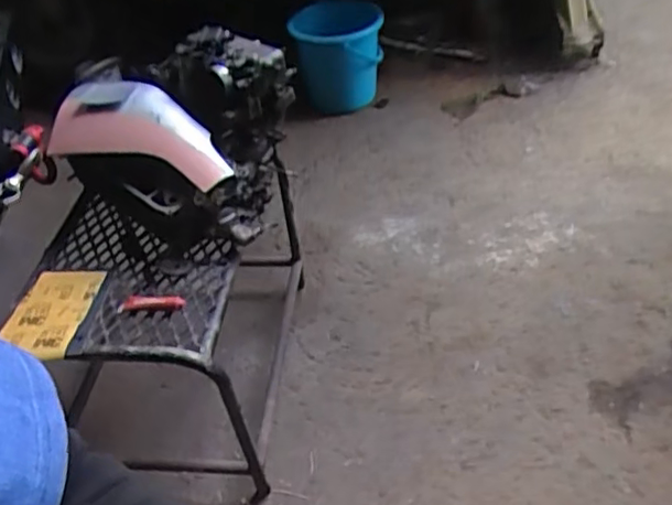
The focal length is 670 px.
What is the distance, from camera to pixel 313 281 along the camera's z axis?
1.863 meters

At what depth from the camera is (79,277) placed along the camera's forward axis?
1243mm

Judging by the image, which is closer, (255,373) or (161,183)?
(161,183)

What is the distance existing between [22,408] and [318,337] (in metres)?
1.442

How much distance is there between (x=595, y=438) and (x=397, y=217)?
0.886m

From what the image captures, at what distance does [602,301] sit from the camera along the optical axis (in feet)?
5.832

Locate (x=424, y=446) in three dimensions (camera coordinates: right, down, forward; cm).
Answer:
(19.7, 42.9, 147.8)

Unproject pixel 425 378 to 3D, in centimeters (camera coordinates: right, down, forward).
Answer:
(21.7, 30.5, 161.1)

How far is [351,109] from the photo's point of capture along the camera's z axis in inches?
104.32

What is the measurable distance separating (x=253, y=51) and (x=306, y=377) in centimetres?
78.7

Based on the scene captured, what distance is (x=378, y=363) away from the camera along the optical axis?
1657 millimetres

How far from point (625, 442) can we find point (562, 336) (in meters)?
0.312

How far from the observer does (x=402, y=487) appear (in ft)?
4.636

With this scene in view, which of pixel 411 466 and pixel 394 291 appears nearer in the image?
pixel 411 466

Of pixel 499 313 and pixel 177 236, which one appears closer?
pixel 177 236

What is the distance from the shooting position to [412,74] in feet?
9.012

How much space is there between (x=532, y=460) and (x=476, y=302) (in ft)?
1.478

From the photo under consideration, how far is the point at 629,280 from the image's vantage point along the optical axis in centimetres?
181.1

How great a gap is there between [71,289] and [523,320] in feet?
3.596

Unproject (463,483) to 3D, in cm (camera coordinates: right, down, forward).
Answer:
(26.9, 48.8, 140.6)

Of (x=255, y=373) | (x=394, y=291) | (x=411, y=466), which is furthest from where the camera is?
(x=394, y=291)

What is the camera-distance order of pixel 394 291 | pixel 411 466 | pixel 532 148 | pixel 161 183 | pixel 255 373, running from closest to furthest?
1. pixel 161 183
2. pixel 411 466
3. pixel 255 373
4. pixel 394 291
5. pixel 532 148

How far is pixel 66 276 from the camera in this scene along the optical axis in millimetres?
1242
